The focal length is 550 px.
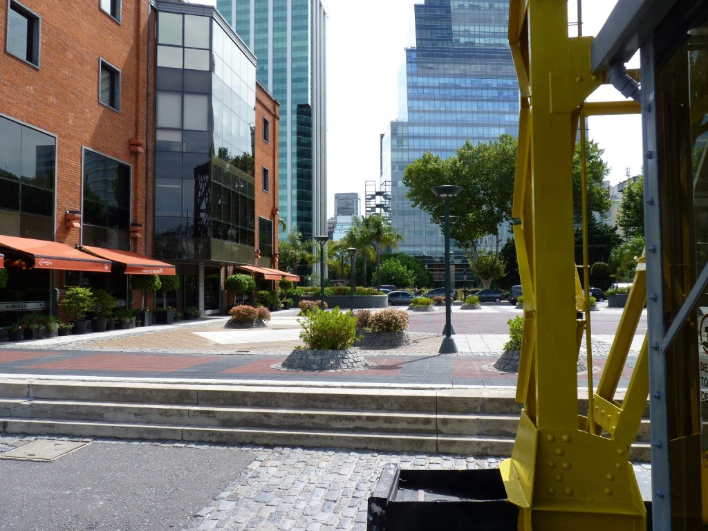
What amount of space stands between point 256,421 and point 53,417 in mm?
2700

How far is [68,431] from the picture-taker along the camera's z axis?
6699mm

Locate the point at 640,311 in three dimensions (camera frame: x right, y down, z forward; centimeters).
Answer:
(126, 20, 243)

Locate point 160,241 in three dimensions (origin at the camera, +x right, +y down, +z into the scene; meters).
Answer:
(-8.76, -1.08, 24.97)

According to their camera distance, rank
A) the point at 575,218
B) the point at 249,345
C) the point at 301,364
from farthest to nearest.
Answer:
the point at 249,345 > the point at 301,364 > the point at 575,218

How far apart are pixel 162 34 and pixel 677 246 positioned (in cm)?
2755

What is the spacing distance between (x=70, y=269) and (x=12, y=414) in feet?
35.6

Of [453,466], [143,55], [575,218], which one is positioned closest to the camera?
[575,218]

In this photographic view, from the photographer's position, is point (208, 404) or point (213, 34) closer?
point (208, 404)

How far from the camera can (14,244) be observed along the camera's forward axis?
1573cm

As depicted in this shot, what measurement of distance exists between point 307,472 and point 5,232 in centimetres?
1524

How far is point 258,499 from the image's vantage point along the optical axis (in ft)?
15.1

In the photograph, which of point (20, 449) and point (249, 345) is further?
point (249, 345)

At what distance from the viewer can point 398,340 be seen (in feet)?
46.4

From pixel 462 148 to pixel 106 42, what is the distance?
36.0 m

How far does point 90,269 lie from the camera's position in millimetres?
17844

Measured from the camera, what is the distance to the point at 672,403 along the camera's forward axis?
177 centimetres

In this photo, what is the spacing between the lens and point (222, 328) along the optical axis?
21.5 metres

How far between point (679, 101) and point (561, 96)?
442 mm

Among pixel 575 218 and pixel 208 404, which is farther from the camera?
pixel 208 404

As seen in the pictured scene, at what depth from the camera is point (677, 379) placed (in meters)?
1.76

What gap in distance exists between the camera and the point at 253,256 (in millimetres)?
31641

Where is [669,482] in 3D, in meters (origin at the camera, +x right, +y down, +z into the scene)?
(1.00, 0.69, 1.75)
